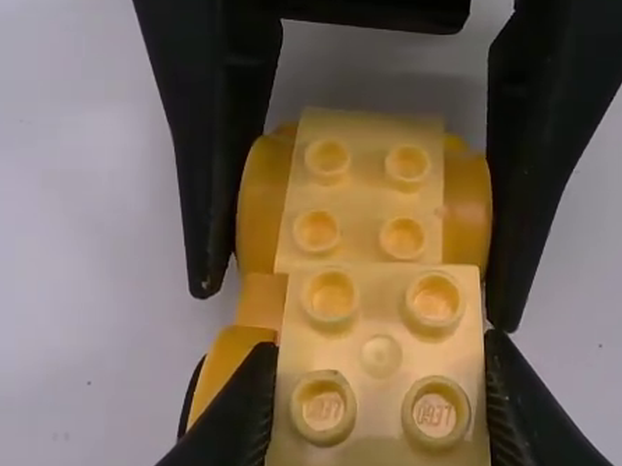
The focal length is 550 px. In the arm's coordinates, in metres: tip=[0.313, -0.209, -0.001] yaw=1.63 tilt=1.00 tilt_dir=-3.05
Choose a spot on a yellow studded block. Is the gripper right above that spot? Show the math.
Yellow studded block: pixel (380, 419)
Spot straight below the gripper: (364, 371)
Offset right in the image ≈ 0.002 m
Offset up in the image ≈ -0.009 m
Image right, in the arm's axes = (cos(yaw), sin(yaw)) = (cos(1.63), sin(1.63)) = (-0.059, 0.998)
Image up, in the arm's axes = (-sin(yaw), cos(yaw)) = (-0.998, -0.059)
Move = offset right × image right + offset up × image up = 0.002 × (-0.059, 0.998) + (-0.009) × (-0.998, -0.059) = (0.009, 0.003) m
Target = tip + move = (0.313, -0.209) + (0.009, 0.003) = (0.322, -0.206) m
Distance to move = √(0.009² + 0.003²) = 0.009 m
Lined up (within 0.02 m)? 0.009 < 0.02, so yes
